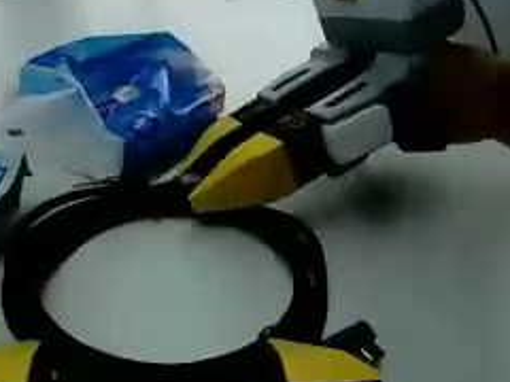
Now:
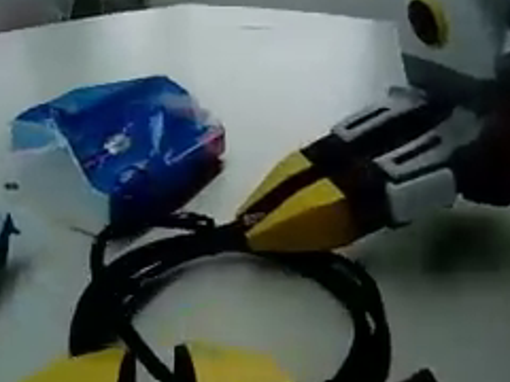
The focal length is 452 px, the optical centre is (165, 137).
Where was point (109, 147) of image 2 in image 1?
[118, 96]
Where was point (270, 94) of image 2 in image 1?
[260, 62]
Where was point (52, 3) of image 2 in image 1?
out of view
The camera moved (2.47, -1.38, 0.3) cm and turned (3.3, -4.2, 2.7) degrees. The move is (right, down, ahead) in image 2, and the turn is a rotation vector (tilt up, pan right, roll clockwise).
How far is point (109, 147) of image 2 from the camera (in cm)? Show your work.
Same point in image 1: (118, 96)
Lens distortion: small
Without the rotation = (118, 96) rotated by (-3.3, 4.2, -2.7) degrees = (150, 124)
Shift in x = 150 - 109 = 41 px
Pixels from centre = 150 - 165 = -15 px
Depth = (focal length × move right - pixels from centre × move ahead) / shift = (452 × 2.47 - (-15) × 0.3) / 41 = (1116.44 - (-4.5)) / 41 = 1120.94 / 41 = 27.3 cm
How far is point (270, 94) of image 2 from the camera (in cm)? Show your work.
Same point in image 1: (260, 62)
Lens distortion: small
Without the rotation = (260, 62) rotated by (-3.3, 4.2, -2.7) degrees = (291, 82)
Shift in x = 291 - 270 = 21 px
Pixels from centre = 291 - 165 = 126 px
Depth = (focal length × move right - pixels from centre × move ahead) / shift = (452 × 2.47 - 126 × 0.3) / 21 = (1116.44 - 37.8) / 21 = 1078.64 / 21 = 51.4 cm
